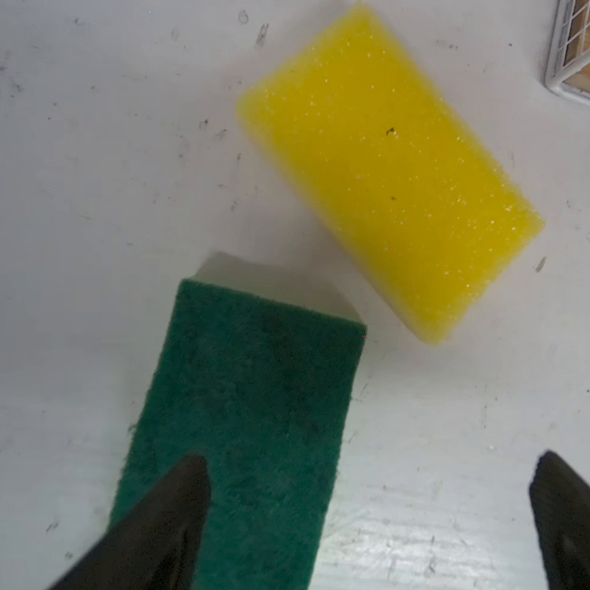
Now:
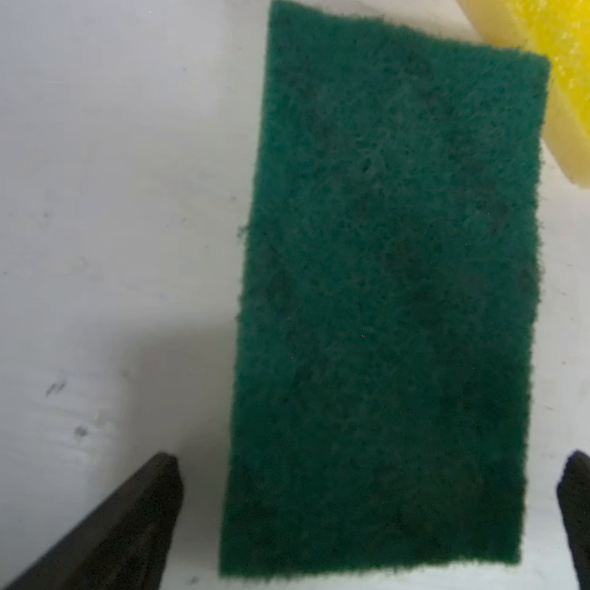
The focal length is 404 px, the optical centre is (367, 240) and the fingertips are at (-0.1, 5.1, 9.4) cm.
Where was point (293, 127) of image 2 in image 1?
[179, 362]
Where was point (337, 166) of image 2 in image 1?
[203, 389]
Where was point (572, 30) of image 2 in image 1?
[385, 250]
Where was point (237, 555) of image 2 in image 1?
out of view
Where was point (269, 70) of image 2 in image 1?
[171, 325]
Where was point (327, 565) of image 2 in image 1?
out of view
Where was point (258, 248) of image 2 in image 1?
[140, 438]
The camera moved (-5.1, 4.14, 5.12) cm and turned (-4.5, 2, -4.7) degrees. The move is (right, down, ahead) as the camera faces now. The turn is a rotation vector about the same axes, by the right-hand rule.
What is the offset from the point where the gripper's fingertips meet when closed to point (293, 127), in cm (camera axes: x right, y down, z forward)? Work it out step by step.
Match in image 1: (179, 362)
Lens distortion: small, but non-square pixels can throw off triangulation
Depth ~ 8.5 cm
Right of the camera ~ -1.5 cm
Down from the camera ~ -2.2 cm
Offset = (right, down, depth) - fingertips = (-1.5, -2.2, 8.5) - (-0.1, 5.1, 9.4) = (-1.4, -7.3, -0.9) cm
If I closed now, would that point be between the fingertips? no
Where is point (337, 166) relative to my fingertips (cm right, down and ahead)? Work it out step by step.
Match in image 1: (203, 389)
Lens distortion: small, but non-square pixels can throw off triangulation
Depth ~ 8.7 cm
Right of the camera = (x - centre x) * depth / focal length = (337 - 367) * 8.7 / 404 = -0.6 cm
Down from the camera = (y - centre y) * depth / focal length = (166 - 240) * 8.7 / 404 = -1.6 cm
Offset = (right, down, depth) - fingertips = (-0.6, -1.6, 8.7) - (-0.1, 5.1, 9.4) = (-0.5, -6.7, -0.7) cm
If I closed now, would that point be between the fingertips? no
